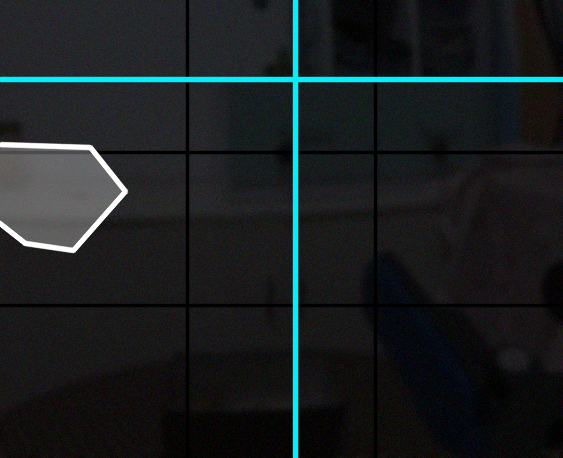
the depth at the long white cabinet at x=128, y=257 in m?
0.985 meters
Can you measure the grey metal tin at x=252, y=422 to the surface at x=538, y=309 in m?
0.742 meters
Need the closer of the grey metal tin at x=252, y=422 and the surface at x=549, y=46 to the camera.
the grey metal tin at x=252, y=422
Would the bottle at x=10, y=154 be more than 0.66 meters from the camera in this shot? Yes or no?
yes
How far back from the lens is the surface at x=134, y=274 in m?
0.996 meters
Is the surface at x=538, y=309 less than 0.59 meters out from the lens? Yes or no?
no
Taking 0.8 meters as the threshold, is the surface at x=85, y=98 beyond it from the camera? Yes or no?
yes
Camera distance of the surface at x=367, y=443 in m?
0.401 meters
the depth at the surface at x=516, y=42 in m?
1.116 meters
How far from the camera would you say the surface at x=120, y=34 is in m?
1.277 meters
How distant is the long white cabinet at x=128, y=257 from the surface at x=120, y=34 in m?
0.703 meters
